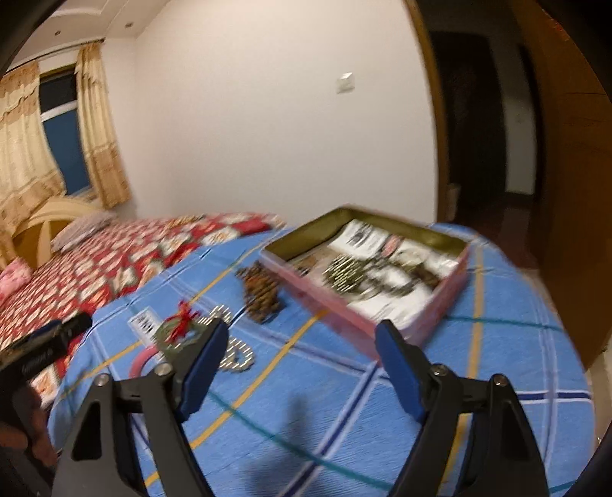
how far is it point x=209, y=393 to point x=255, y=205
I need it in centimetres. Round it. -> Around 156cm.
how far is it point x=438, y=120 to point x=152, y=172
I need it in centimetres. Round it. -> Around 234cm.
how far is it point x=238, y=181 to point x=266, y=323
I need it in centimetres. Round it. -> Around 154cm.
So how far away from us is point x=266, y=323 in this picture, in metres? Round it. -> Approximately 0.23m.
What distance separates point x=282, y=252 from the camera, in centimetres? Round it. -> It's 30cm away.
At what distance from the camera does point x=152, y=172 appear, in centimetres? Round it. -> Depth: 184cm.
